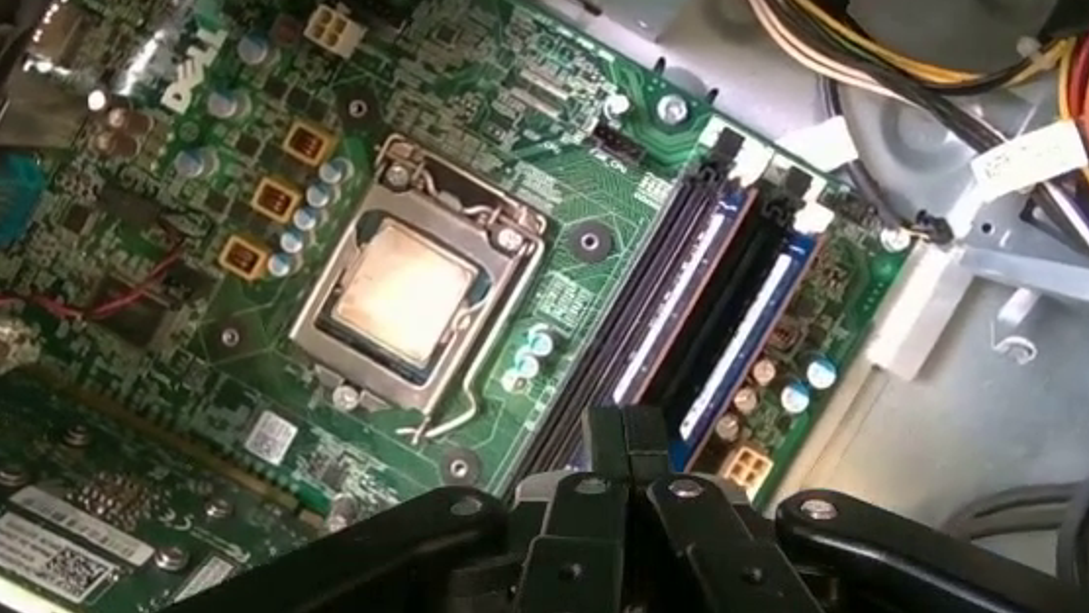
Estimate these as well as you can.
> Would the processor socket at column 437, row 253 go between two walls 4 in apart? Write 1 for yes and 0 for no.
1
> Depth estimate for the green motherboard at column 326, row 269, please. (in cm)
Approximately 21.5 cm
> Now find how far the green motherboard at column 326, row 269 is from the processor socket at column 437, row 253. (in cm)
Approximately 3.2 cm
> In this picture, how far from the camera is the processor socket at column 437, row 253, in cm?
Approximately 21.4 cm
